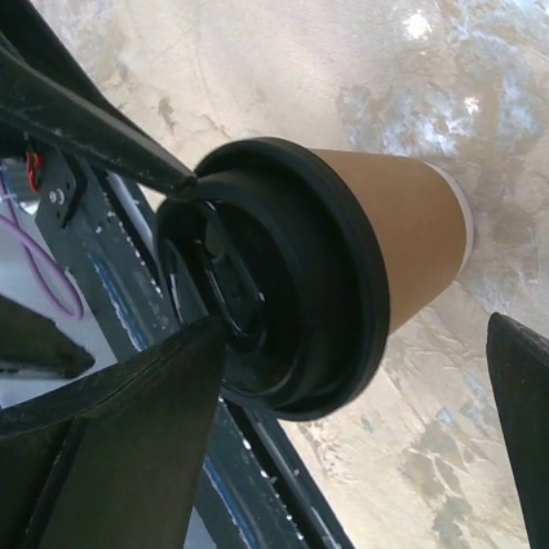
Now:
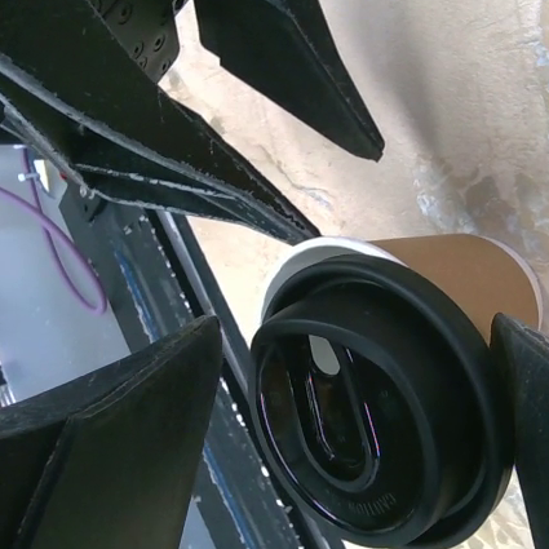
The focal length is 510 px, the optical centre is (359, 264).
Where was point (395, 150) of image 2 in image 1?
[320, 88]
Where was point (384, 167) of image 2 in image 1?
[312, 107]
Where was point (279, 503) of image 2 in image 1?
[263, 474]
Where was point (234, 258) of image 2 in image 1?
hidden
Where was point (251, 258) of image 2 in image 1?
hidden
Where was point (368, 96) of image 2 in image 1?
[291, 43]
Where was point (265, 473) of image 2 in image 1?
[247, 446]
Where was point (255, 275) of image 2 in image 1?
hidden
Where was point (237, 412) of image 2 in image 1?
hidden
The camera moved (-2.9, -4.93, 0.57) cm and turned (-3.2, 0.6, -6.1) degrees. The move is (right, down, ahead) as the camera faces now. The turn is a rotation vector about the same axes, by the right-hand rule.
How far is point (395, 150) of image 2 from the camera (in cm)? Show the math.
Same point in image 1: (320, 88)
Lens distortion: small
Corrected for the turn = (320, 88) rotated by (3.2, -0.6, 6.1) degrees = (335, 52)
Shift in y = 52 − 150 = -98 px
Pixels from centre = 52 − 264 = -212 px
Depth = (focal length × move down − pixels from centre × move ahead) / shift = (510 × (-4.93) − (-212) × 0.57) / (-98) = (-2514.3 − (-120.84)) / (-98) = -2393.46 / (-98) = 24.4 cm
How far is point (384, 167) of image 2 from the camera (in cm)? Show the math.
Same point in image 1: (312, 107)
Lens distortion: small
Corrected for the turn = (312, 107) rotated by (3.2, -0.6, 6.1) degrees = (324, 71)
Shift in y = 71 − 167 = -96 px
Pixels from centre = 71 − 264 = -193 px
Depth = (focal length × move down − pixels from centre × move ahead) / shift = (510 × (-4.93) − (-193) × 0.57) / (-96) = (-2514.3 − (-110.01)) / (-96) = -2404.29 / (-96) = 25.0 cm
